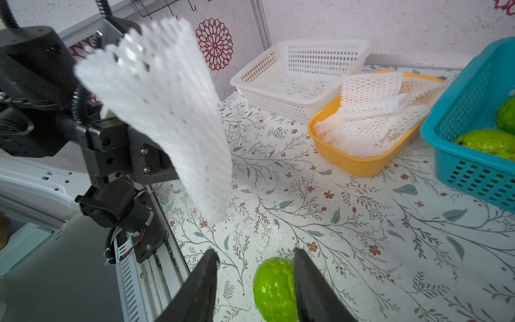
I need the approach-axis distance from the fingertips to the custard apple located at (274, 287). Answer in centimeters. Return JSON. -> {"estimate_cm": 7.4}
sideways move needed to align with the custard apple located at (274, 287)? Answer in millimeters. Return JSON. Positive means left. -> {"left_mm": -24}
